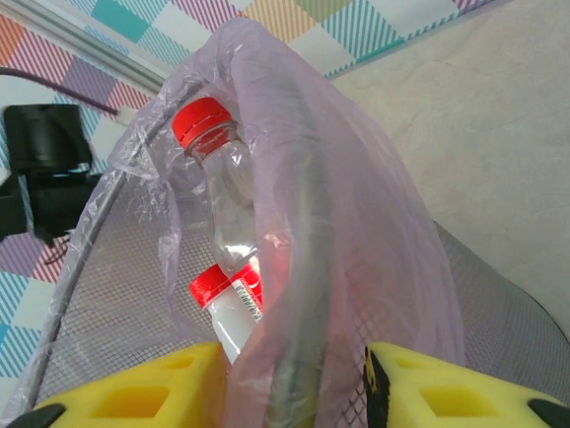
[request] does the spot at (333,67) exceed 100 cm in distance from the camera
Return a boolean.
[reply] False
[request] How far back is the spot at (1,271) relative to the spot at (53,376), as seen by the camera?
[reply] By about 44.0 cm.
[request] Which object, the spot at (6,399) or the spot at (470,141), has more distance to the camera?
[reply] The spot at (6,399).
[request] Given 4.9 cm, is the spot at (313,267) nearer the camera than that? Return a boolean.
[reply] False
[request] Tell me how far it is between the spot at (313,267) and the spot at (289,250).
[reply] 0.6 cm
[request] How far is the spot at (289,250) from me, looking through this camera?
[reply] Maybe 7.8 cm.
